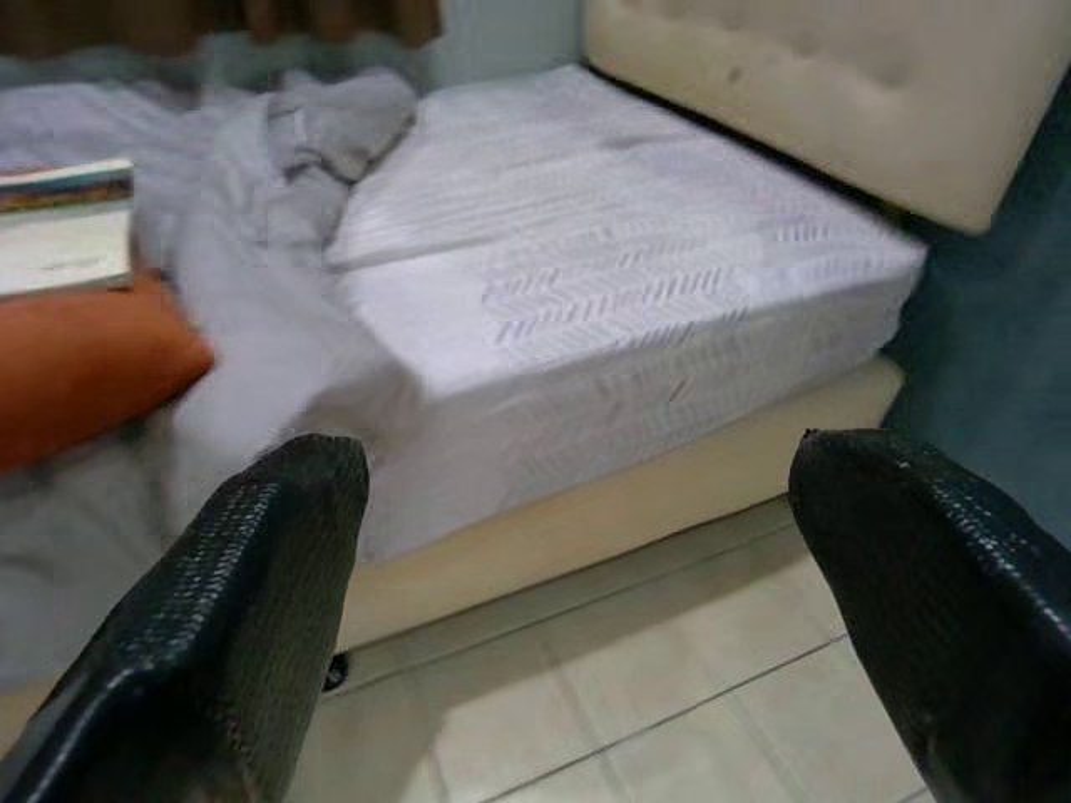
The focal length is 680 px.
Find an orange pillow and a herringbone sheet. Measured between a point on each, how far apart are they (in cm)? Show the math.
Orange pillow: pixel (91, 358), depth ≈ 48.3 cm
Herringbone sheet: pixel (596, 280), depth ≈ 81.0 cm
Gap in the image plane ≈ 40.6 cm
Depth gap = 81.0 − 48.3 = 32.7 cm
Total distance = √(gap in the image plane² + depth gap²) = √(40.6² + 32.7²) = 52.1 cm
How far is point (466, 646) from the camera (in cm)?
94.3
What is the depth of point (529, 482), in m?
0.77
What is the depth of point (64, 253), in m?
0.54
